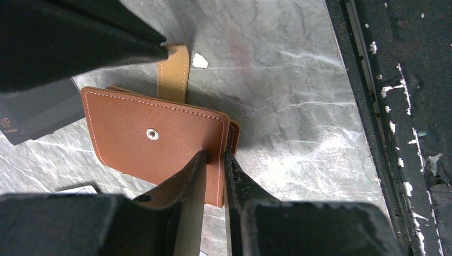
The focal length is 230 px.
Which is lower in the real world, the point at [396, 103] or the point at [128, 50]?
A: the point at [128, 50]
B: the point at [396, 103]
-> B: the point at [396, 103]
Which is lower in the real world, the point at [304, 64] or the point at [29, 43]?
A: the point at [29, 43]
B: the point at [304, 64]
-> B: the point at [304, 64]
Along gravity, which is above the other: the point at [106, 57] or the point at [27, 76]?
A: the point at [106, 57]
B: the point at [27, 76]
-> B: the point at [27, 76]
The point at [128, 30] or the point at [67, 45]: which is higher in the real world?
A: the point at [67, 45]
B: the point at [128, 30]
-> A: the point at [67, 45]
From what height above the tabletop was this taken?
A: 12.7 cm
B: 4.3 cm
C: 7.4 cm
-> A: 12.7 cm
